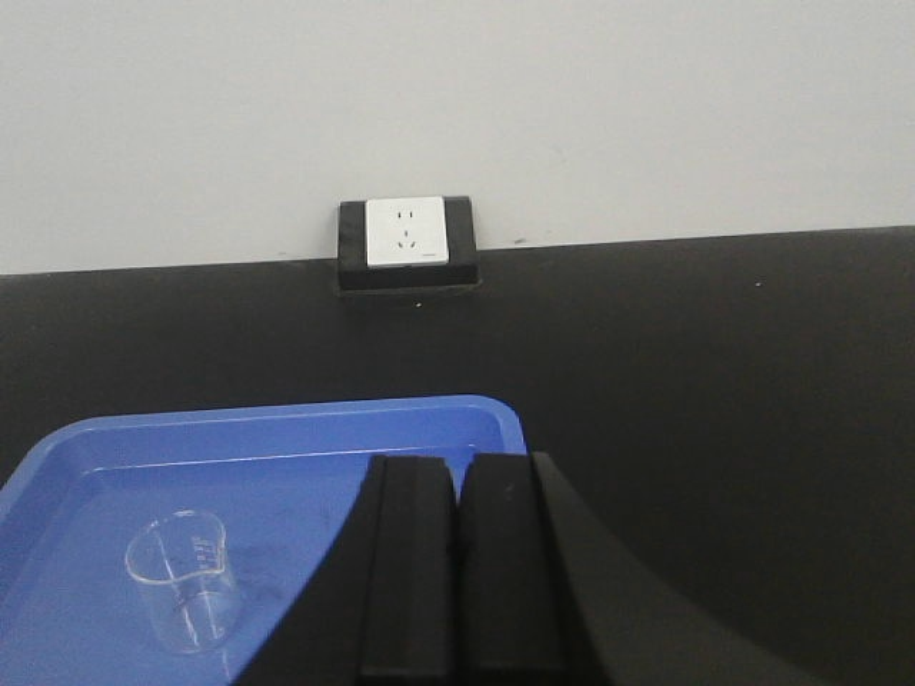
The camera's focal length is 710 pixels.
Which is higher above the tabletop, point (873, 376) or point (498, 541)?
Point (498, 541).

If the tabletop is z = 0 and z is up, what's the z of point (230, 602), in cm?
2.3 centimetres.

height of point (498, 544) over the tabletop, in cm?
27.4 centimetres.

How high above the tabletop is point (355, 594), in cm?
28.0 centimetres.

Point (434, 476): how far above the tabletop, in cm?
27.3 centimetres.

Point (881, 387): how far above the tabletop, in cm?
0.0 centimetres.

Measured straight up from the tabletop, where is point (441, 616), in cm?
27.9 centimetres.

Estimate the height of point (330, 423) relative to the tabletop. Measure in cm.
2.8 centimetres.

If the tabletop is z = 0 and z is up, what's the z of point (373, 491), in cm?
27.4 centimetres.

